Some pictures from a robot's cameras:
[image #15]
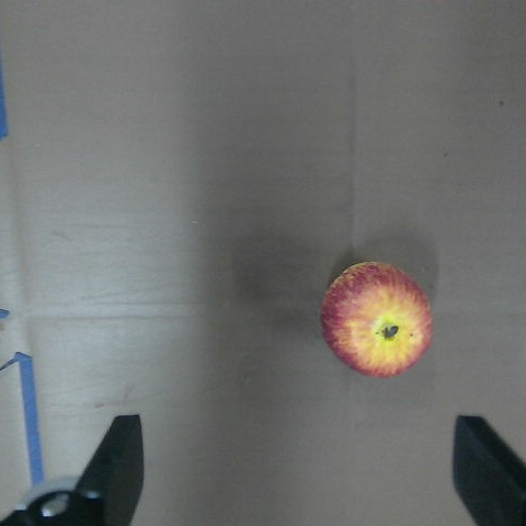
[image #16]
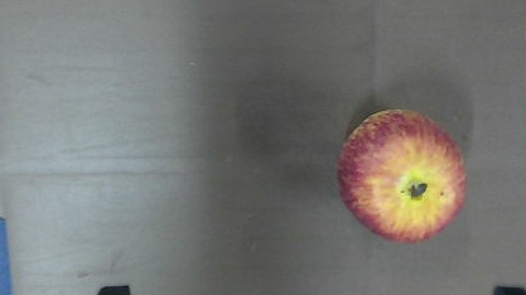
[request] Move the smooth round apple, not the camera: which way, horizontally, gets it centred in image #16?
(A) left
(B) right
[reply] A
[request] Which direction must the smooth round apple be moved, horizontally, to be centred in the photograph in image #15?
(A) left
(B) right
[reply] A
